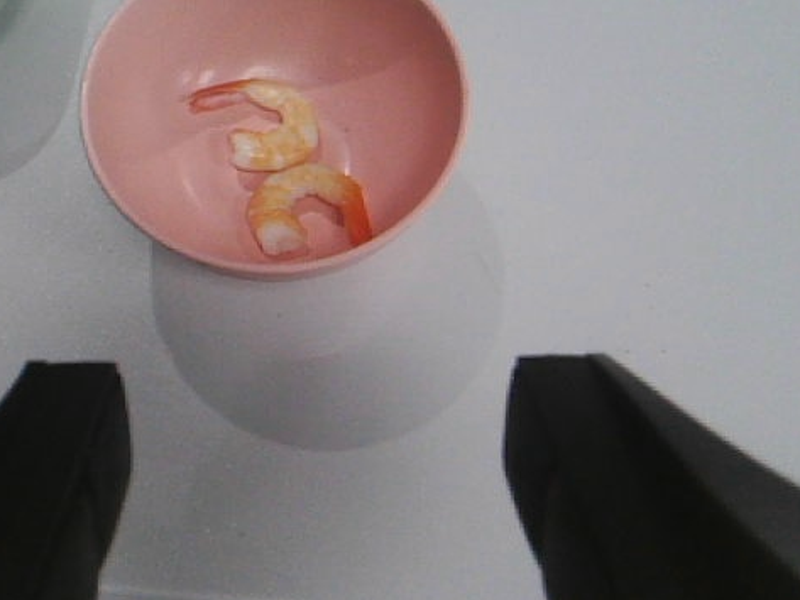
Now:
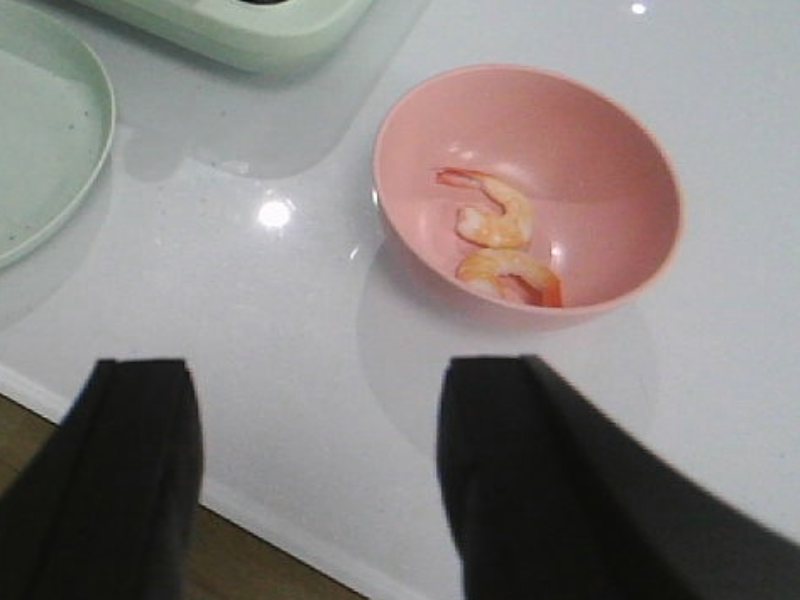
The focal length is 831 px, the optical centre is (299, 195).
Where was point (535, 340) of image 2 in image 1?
[357, 257]
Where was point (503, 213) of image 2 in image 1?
[279, 123]
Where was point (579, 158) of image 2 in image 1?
[339, 27]
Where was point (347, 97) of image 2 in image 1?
[60, 36]
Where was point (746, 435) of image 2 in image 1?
[604, 275]
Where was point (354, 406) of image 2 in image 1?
[179, 420]
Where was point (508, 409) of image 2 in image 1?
on the gripper
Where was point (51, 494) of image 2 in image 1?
on the gripper
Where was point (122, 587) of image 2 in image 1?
on the gripper
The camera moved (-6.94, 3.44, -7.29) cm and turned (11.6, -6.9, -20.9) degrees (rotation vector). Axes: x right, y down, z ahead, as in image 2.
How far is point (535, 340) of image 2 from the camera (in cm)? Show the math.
In image 1: (357, 257)
Lens distortion: small
With the camera's turn undone = (357, 257) rotated by (-11.6, 6.9, 20.9) degrees = (402, 466)
Shift in x = 402 - 535 = -133 px
Pixels from centre = 402 - 299 = 103 px
Depth = (focal length × move right - pixels from centre × move ahead) / shift = (831 × (-6.94) - 103 × (-7.29)) / (-133) = (-5767.14 - (-750.87)) / (-133) = -5016.27 / (-133) = 37.7 cm
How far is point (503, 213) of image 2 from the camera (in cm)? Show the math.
In image 1: (279, 123)
Lens distortion: small
With the camera's turn undone = (279, 123) rotated by (-11.6, 6.9, 20.9) degrees = (374, 304)
Shift in x = 374 - 503 = -129 px
Pixels from centre = 374 - 299 = 75 px
Depth = (focal length × move right - pixels from centre × move ahead) / shift = (831 × (-6.94) - 75 × (-7.29)) / (-129) = (-5767.14 - (-546.75)) / (-129) = -5220.39 / (-129) = 40.5 cm
